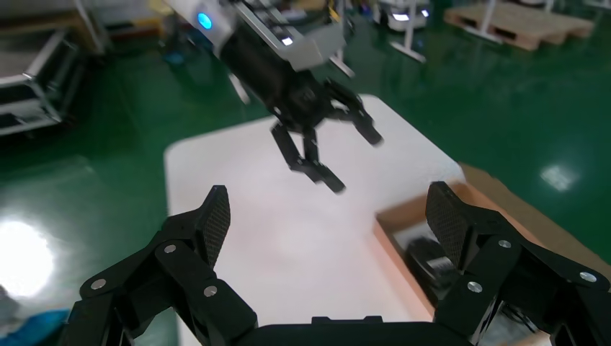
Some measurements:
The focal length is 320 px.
Question: Okay, the spot at pixel (431, 92) versus the spot at pixel (143, 24): which one's closer to the camera?
Answer: spot at pixel (431, 92)

Question: Does the spot at pixel (416, 85) appear deeper in the image than the spot at pixel (200, 198)? Return a boolean.
Answer: true

Question: Tell me how far into the scene the spot at pixel (523, 218) sits, measured from the camera. [m] Round it.
Answer: 0.6

Question: Could you figure out which of the spot at pixel (431, 213) and the spot at pixel (110, 193) is farther away?
Answer: spot at pixel (110, 193)

Question: How far is the spot at pixel (110, 193) from the spot at pixel (431, 213) in m? Round it.
Answer: 1.9

Question: How far is the spot at pixel (523, 218) away from the spot at pixel (416, 85) in m? Round it.
Answer: 2.1

